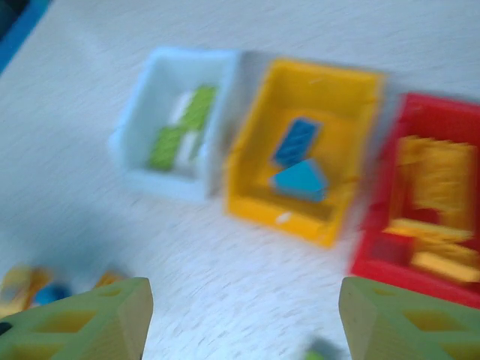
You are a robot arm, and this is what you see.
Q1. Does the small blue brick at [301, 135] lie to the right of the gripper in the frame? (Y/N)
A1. Y

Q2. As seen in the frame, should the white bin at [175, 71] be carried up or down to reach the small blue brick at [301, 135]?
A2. down

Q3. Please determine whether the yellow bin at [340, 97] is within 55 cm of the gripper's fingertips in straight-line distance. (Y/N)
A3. Y

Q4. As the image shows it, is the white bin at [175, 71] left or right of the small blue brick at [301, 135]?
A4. left

